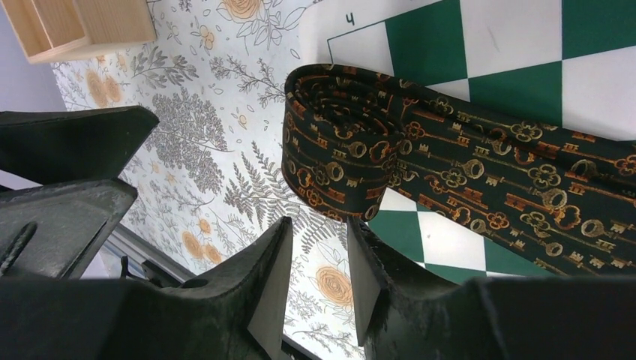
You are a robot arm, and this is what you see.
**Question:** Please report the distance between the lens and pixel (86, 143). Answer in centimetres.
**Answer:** It's about 17.2 centimetres away.

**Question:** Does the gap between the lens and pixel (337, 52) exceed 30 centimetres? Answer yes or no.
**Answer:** no

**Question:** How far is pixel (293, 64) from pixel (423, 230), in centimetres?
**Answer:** Somewhere around 13.6 centimetres.

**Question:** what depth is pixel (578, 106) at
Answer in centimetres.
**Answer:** About 13.7 centimetres.

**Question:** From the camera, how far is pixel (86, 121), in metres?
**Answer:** Depth: 0.165 metres.

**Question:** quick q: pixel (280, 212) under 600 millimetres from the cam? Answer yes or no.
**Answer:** yes

